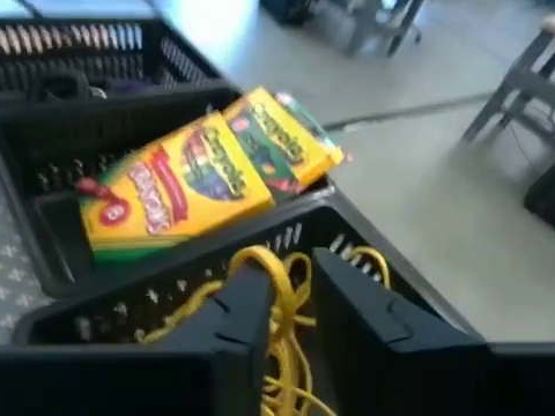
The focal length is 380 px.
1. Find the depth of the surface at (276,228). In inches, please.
7.5 in from the camera.
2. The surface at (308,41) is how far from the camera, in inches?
I'd estimate 127.1 in.
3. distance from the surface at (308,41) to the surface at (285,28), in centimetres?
Somewhere around 25.4 cm.
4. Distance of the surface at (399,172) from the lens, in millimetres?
It's about 2220 mm away.
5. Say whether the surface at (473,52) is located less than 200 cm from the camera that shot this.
nope
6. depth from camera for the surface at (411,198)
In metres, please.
Approximately 2.073 m.
